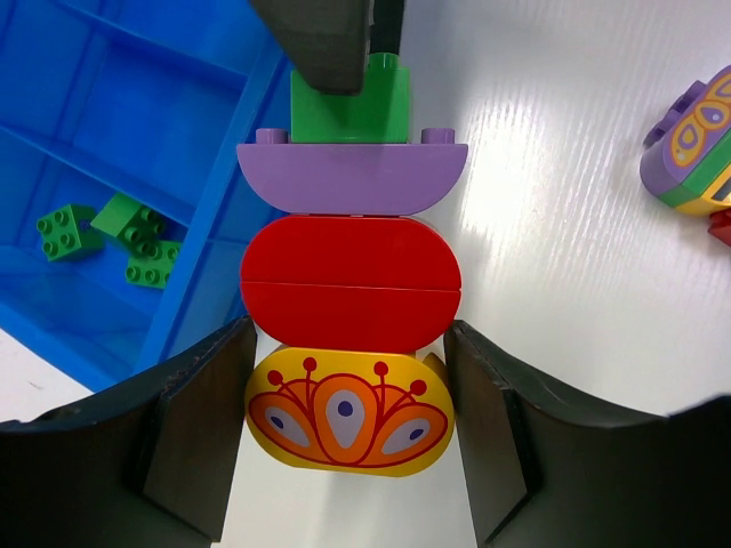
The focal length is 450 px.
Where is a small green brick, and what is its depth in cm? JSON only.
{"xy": [371, 117], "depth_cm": 11.5}
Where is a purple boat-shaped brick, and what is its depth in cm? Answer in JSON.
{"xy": [326, 179], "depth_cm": 11.9}
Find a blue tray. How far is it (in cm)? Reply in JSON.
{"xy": [133, 97], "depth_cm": 31.0}
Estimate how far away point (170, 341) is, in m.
0.213
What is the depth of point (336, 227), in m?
0.121
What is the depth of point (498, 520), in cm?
9.0
